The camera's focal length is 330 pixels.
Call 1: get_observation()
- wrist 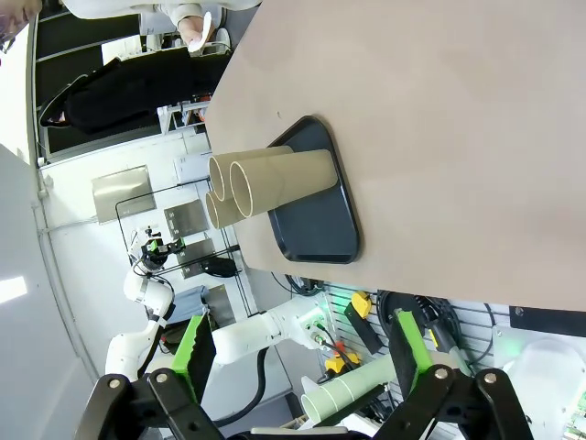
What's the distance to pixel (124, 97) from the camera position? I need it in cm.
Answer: roughly 200.1 cm
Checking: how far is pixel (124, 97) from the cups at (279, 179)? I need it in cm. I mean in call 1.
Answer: roughly 211.9 cm
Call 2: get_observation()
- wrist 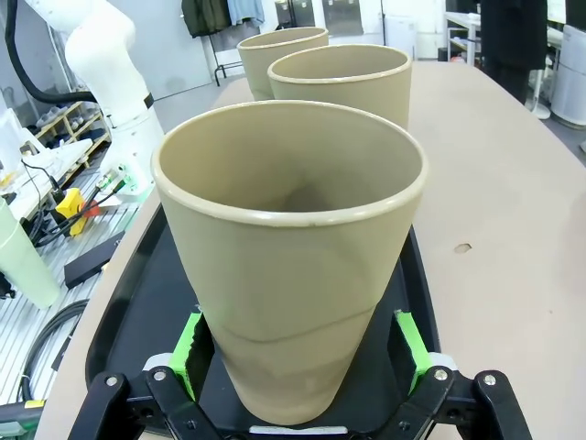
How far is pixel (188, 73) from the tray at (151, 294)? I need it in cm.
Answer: roughly 409.1 cm
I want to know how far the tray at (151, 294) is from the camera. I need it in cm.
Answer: roughly 27.7 cm
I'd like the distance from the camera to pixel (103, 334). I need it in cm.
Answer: roughly 23.8 cm
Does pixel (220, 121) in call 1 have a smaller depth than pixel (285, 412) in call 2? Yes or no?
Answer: no
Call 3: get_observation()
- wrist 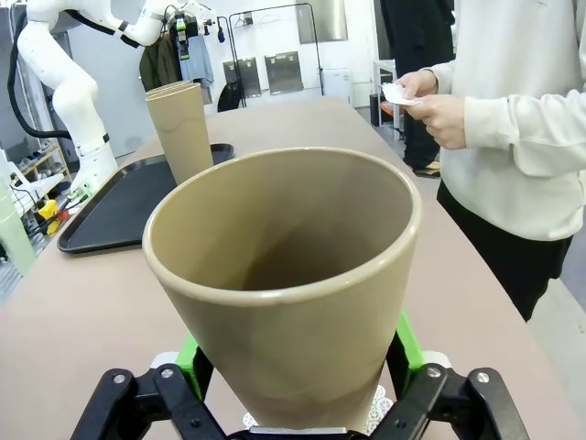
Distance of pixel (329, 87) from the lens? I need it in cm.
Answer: roughly 383.8 cm
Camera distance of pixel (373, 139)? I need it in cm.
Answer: roughly 59.4 cm
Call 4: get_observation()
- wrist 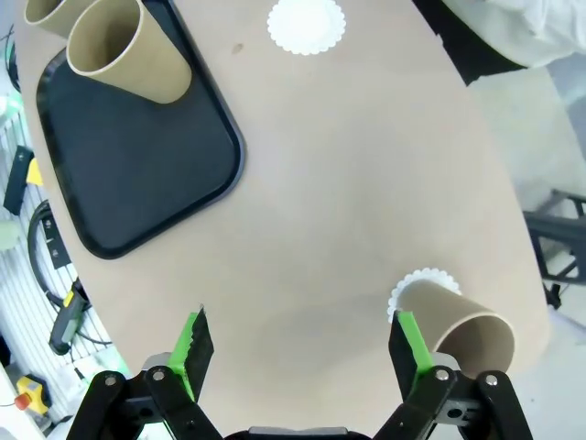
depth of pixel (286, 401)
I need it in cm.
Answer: roughly 41.4 cm
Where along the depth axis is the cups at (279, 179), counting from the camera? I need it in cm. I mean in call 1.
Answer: roughly 47.0 cm
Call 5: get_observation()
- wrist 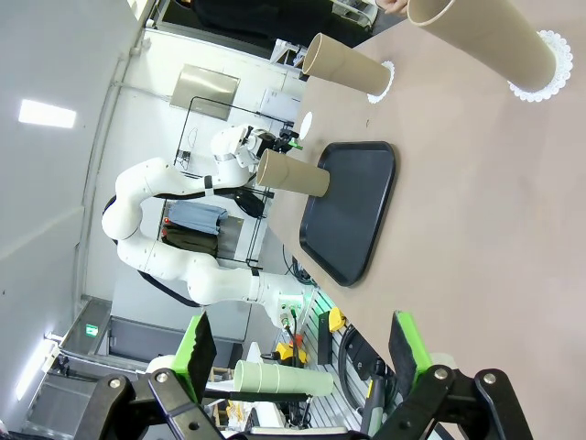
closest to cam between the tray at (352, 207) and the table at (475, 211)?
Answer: the table
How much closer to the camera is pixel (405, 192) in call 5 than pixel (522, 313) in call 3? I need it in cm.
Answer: 7.8 cm
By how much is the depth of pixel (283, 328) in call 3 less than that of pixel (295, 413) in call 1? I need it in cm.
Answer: 444.7 cm
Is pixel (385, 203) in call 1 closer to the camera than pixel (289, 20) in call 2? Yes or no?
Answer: yes
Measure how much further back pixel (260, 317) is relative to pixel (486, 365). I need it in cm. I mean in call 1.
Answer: roughly 49.8 cm
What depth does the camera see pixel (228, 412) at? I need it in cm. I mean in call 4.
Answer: roughly 42.2 cm
